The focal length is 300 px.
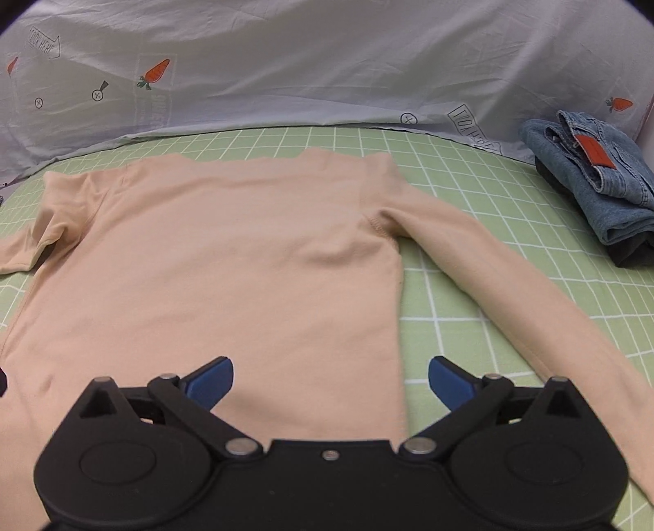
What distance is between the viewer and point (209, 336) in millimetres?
184

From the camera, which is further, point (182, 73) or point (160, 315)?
point (182, 73)

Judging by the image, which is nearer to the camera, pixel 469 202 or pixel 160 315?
pixel 160 315

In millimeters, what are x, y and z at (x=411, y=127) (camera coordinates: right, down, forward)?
(130, -261, 451)

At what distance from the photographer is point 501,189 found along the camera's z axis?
0.346 metres

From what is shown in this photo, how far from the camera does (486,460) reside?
1.84 inches

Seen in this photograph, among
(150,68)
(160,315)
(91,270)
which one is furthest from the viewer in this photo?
(150,68)

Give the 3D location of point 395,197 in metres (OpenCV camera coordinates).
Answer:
(0.060, -0.084, 0.285)

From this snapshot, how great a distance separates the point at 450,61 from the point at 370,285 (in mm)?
408

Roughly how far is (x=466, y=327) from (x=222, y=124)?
1.565 ft

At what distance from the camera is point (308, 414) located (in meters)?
0.155

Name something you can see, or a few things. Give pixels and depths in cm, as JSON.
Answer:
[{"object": "pale carrot-print sheet", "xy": [327, 61], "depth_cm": 39.7}, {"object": "mat", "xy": [470, 196], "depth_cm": 32.4}]

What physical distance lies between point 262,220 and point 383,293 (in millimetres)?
131

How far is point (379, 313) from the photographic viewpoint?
0.671ft

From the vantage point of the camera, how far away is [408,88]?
41.3 centimetres

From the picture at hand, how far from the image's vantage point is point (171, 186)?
0.305 m

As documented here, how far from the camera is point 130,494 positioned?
0.035 metres

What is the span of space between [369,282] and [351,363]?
6.6cm
